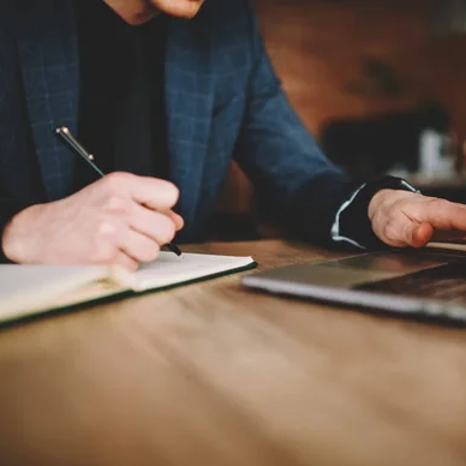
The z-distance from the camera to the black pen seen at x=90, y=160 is 0.531 m.
